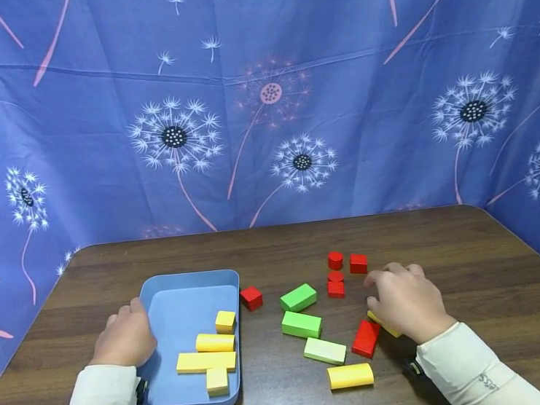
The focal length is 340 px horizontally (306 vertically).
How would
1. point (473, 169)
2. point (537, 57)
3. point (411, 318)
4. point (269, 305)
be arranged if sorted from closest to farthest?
point (411, 318)
point (269, 305)
point (537, 57)
point (473, 169)

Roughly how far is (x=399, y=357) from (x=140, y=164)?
0.612 metres

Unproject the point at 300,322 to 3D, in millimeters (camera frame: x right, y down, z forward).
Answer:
(50, 220, 552)

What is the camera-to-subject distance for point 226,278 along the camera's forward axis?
658 millimetres

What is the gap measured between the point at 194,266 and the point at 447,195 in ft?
2.156

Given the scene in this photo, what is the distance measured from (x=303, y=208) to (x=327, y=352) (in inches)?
15.89

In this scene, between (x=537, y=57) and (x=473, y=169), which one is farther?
(x=473, y=169)

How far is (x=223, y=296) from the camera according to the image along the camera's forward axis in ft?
2.098

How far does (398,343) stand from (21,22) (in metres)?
0.825

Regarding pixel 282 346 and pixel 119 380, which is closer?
pixel 119 380

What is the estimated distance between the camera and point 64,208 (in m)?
0.735

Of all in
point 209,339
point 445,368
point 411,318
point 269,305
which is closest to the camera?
point 445,368

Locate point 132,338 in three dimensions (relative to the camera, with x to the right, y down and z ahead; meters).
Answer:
(-0.197, 0.215, 0.467)

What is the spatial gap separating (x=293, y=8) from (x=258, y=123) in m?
0.219

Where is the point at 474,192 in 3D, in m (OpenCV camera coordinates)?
(0.519, -0.029, 0.892)

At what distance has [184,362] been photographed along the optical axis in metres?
0.506

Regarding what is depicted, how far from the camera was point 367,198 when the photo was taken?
2.785 feet

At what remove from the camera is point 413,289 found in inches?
18.90

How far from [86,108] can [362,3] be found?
1.731 ft

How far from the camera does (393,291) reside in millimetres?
483

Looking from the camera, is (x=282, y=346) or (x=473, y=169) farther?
(x=473, y=169)

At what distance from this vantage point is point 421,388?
0.482m

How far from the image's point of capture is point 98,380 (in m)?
0.403
